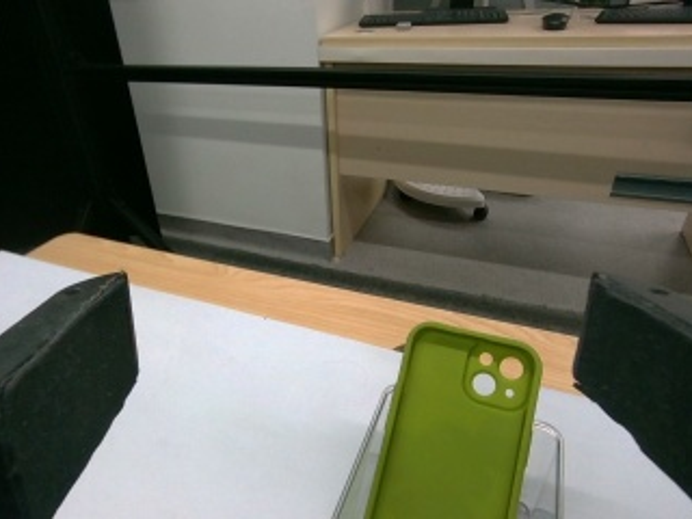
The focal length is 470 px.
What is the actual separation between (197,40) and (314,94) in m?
0.401

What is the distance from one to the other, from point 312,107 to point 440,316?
1097 mm

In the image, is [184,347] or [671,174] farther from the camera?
[671,174]

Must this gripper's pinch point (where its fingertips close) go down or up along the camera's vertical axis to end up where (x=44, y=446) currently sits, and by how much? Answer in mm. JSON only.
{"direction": "down", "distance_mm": 20}

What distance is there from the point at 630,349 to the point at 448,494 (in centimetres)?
21.1

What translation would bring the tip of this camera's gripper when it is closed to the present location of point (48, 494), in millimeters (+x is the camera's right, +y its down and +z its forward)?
(-43, 27, -49)

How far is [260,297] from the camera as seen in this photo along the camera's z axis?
0.529 meters

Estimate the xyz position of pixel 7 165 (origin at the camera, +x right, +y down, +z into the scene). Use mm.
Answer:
(-996, -277, 1303)

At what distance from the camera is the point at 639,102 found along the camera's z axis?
45.79 inches

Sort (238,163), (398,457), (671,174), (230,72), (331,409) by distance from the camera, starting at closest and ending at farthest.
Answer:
(398,457)
(331,409)
(230,72)
(671,174)
(238,163)

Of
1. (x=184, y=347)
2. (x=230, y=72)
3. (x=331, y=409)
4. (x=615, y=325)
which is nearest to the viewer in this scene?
(x=615, y=325)

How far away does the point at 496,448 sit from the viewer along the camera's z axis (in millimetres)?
266

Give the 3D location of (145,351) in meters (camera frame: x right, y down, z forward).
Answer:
(-0.187, 0.086, 0.426)

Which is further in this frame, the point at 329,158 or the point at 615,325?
the point at 329,158

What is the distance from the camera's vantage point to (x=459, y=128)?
4.407 ft

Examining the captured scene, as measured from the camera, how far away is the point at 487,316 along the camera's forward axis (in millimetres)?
1455

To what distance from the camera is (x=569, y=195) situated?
133.8 cm

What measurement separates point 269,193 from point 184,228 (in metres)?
0.472

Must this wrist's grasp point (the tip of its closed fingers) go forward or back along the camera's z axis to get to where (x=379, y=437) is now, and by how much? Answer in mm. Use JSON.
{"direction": "forward", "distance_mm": 160}

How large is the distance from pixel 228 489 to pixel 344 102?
1275 millimetres

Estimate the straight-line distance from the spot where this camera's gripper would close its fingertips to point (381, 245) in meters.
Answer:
1.721

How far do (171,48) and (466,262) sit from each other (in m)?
1.220

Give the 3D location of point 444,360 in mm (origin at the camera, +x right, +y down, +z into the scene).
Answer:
(59, 61, 287)

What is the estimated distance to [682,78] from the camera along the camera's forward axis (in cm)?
83.2

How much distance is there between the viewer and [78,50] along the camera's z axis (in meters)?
1.308

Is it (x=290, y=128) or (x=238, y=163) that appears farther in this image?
(x=238, y=163)

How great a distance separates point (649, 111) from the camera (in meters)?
1.165
